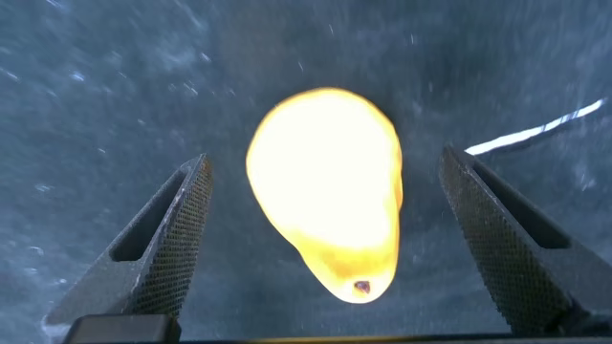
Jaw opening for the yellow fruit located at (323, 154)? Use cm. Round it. 7 centimetres
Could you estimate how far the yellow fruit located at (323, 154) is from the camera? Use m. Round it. 0.11 metres
